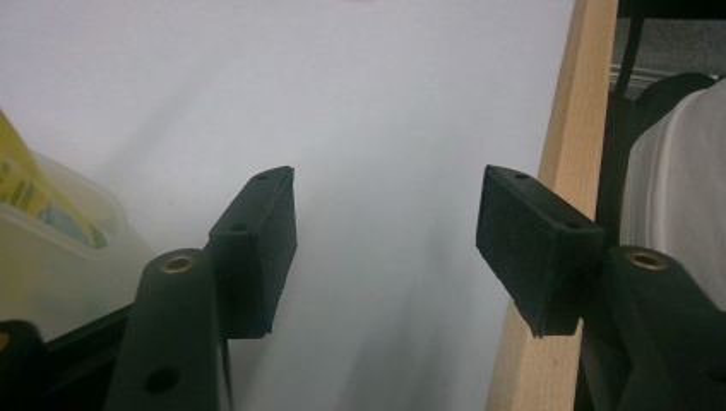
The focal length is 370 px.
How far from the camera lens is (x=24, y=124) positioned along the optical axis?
225 millimetres

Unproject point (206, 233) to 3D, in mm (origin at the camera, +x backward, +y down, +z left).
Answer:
(-163, 12, 69)

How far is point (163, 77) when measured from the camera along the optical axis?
0.785ft

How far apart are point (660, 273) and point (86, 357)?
106 mm

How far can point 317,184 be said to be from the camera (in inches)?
6.87

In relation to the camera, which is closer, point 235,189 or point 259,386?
point 259,386

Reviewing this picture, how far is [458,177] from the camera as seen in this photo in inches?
6.65

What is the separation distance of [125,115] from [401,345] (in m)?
0.207

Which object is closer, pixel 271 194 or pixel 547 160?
pixel 271 194

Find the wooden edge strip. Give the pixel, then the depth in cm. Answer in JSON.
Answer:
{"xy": [577, 113], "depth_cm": 20.7}

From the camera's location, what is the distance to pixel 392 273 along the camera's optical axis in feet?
0.476

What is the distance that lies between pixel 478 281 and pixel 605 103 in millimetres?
148

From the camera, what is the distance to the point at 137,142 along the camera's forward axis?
20.4 centimetres

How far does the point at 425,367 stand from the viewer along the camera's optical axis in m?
0.124

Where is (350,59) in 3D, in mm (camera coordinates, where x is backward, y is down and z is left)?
(-231, -91, 8)

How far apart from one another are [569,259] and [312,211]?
11.1cm

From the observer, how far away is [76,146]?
8.21 inches

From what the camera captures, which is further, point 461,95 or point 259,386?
point 461,95
